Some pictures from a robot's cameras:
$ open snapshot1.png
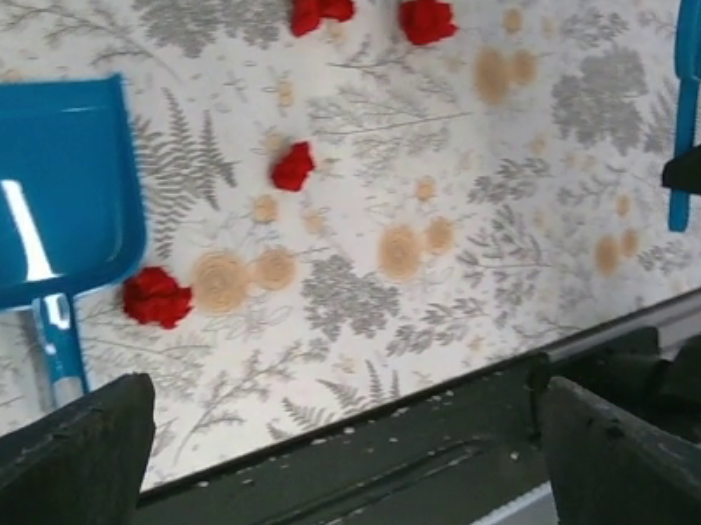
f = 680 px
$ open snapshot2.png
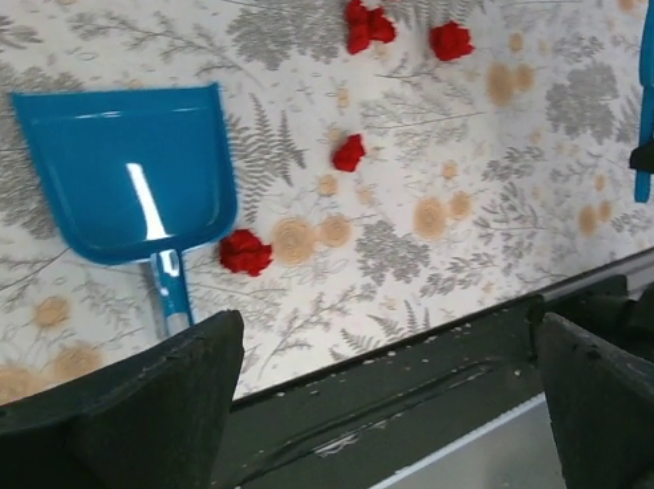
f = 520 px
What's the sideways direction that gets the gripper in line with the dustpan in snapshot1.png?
Left.
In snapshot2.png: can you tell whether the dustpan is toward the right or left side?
Left.
